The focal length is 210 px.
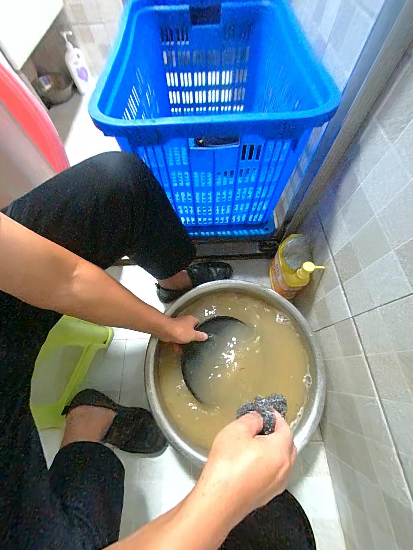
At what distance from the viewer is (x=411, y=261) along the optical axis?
0.310 m

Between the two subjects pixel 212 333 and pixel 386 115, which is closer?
pixel 386 115

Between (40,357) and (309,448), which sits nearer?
(40,357)

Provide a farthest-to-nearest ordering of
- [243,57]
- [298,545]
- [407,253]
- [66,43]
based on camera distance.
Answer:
[66,43] → [243,57] → [298,545] → [407,253]

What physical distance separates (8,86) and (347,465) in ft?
3.978

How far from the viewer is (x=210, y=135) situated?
15.33 inches

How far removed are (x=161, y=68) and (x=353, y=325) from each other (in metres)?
1.104

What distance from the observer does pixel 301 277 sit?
0.578 meters

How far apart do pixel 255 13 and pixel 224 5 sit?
14.5 centimetres

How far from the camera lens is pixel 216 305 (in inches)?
25.69

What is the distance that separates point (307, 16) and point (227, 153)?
50.6cm

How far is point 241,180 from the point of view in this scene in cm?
50.8

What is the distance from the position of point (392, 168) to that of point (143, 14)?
3.102 ft

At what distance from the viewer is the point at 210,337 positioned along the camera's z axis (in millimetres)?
587

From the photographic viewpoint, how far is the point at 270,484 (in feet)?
0.723

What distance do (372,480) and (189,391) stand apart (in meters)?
0.412

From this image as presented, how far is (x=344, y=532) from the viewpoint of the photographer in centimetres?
50.3

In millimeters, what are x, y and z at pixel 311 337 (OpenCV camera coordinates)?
(285, 171, 566)

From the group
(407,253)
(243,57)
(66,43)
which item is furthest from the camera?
(66,43)

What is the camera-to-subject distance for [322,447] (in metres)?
0.594

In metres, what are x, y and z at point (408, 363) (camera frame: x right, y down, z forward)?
(0.315, 0.138, 0.326)

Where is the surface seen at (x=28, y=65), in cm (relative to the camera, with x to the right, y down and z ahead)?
(-101.4, -119.4, 118.9)

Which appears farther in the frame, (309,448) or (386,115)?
(309,448)
